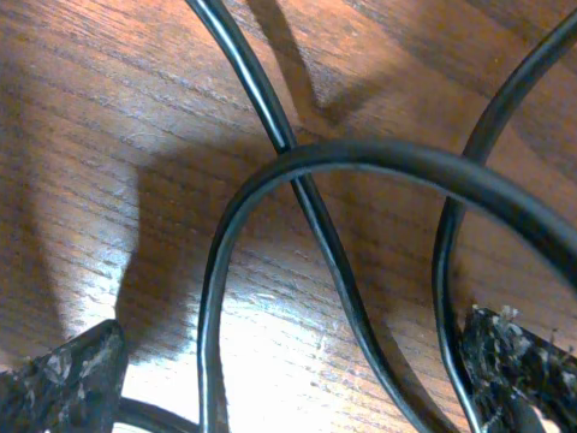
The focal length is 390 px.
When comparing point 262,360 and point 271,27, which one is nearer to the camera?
point 271,27

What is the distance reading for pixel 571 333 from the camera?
0.302ft

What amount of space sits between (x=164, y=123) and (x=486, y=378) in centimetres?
8.3

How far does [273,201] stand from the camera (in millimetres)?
84

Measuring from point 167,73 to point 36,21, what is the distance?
0.027 metres

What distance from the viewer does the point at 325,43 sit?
0.248 feet

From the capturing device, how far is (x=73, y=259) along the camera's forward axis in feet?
0.291

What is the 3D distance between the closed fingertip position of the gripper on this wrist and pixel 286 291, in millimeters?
18

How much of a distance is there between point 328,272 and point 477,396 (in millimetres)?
40

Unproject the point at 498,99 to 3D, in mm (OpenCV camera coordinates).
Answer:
(42, -23, 77)

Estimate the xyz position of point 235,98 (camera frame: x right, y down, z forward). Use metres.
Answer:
(-0.011, -0.024, 0.079)

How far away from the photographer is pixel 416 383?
3.79 inches

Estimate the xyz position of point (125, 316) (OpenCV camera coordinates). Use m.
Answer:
(-0.039, 0.024, 0.093)

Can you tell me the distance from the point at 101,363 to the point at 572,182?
0.108m

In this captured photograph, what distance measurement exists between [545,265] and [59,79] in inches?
4.37

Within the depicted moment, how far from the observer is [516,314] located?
0.091 metres

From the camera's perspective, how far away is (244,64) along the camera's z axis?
0.075 meters

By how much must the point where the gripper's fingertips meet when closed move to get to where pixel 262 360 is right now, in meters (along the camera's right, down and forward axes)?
(-0.006, 0.001, 0.000)

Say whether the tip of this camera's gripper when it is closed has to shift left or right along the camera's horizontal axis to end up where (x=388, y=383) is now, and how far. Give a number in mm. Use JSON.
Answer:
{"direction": "right", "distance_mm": 25}

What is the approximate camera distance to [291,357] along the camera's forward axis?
0.312 feet

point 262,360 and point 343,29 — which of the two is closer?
point 343,29

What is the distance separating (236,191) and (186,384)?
51mm

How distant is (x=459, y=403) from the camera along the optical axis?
9.5 centimetres
